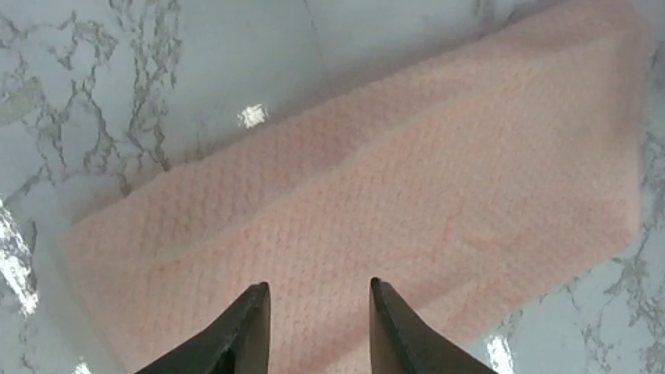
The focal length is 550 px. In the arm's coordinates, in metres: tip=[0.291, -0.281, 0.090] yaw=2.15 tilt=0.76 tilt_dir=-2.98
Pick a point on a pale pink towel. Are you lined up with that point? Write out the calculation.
Pale pink towel: pixel (471, 178)
Where the gripper would land, going straight down: (257, 247)
Gap right in the image ≈ 0.097 m
Gap up in the image ≈ 0.022 m
Image right, in the arm's axes = (cos(yaw), sin(yaw)) = (cos(2.15), sin(2.15)) = (-0.547, 0.837)
Image up, in the arm's axes = (-sin(yaw), cos(yaw)) = (-0.837, -0.547)
Move = gap right * image right + gap up * image up = 0.097 * (-0.547, 0.837) + 0.022 * (-0.837, -0.547) = (-0.071, 0.069) m
Target = tip + move = (0.291, -0.281) + (-0.071, 0.069) = (0.220, -0.212) m
Distance to move = sqrt((-0.071)^2 + 0.069^2) = 0.099 m
Lined up (within 0.02 m)? 0.099 >= 0.02, so no
